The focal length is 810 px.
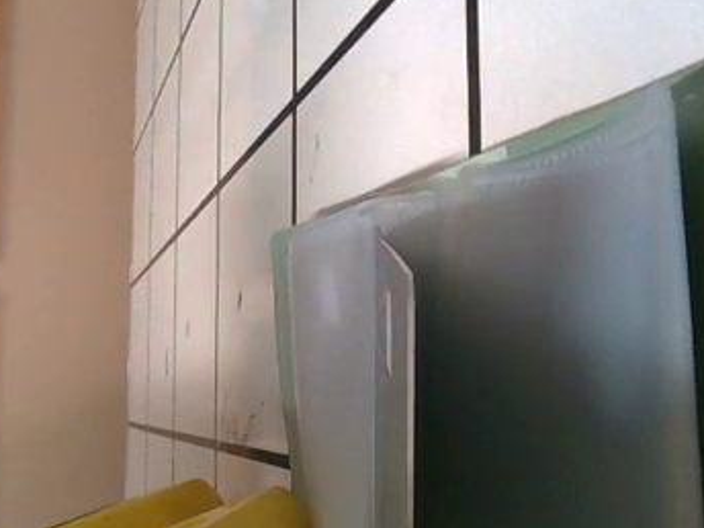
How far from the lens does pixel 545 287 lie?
0.333 ft

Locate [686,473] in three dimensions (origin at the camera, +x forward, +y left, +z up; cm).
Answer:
(8.0, -3.4, -2.1)

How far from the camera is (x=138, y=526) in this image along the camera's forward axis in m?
0.261

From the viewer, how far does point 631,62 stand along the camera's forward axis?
0.099 metres

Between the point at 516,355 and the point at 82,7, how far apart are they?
678 mm

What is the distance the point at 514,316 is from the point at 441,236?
2.2cm

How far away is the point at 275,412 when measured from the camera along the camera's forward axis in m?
0.235

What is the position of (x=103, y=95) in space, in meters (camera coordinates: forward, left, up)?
(0.689, 0.204, 0.138)

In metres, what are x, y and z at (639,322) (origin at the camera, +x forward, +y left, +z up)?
(0.087, -0.032, -0.006)

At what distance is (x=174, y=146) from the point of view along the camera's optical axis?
0.432m

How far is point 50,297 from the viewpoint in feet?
2.136

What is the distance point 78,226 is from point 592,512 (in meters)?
0.628

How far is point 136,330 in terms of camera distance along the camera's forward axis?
22.47 inches

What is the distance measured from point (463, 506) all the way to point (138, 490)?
451mm

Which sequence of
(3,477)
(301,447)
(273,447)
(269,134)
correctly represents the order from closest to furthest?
(301,447) → (273,447) → (269,134) → (3,477)

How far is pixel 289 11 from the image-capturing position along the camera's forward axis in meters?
0.243

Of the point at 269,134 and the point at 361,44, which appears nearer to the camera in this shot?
the point at 361,44

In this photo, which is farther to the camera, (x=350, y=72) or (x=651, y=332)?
(x=350, y=72)

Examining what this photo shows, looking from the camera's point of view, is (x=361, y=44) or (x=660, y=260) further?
(x=361, y=44)

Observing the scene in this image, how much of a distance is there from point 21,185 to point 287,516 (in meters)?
0.556

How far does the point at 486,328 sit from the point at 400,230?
29 millimetres

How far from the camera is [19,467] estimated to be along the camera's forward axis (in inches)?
24.58

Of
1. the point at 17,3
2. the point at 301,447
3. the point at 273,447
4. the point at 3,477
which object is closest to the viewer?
the point at 301,447
